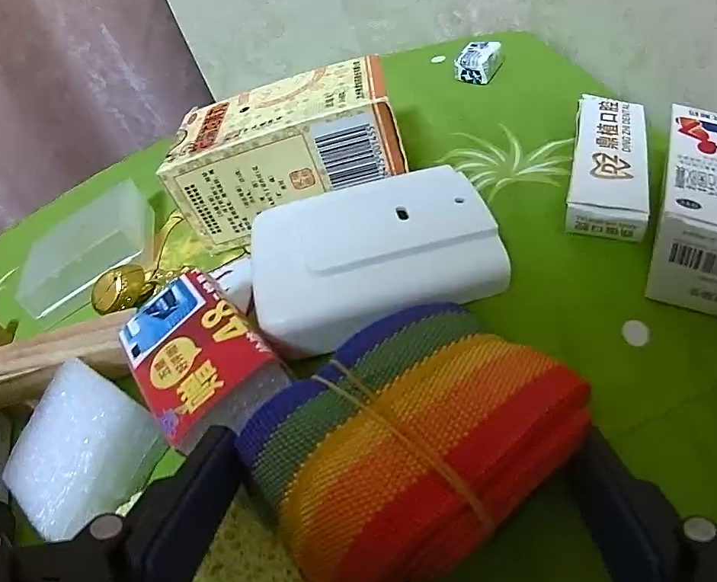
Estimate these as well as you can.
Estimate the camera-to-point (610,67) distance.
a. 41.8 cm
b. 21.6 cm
b. 21.6 cm
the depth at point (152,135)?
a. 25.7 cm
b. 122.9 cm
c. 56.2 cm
c. 56.2 cm
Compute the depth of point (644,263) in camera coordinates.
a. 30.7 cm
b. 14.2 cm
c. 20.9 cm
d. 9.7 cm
b. 14.2 cm
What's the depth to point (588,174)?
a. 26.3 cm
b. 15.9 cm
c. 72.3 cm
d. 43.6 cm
b. 15.9 cm
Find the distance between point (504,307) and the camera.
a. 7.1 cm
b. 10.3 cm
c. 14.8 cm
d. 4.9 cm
c. 14.8 cm
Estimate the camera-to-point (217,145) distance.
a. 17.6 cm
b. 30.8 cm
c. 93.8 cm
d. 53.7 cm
a. 17.6 cm
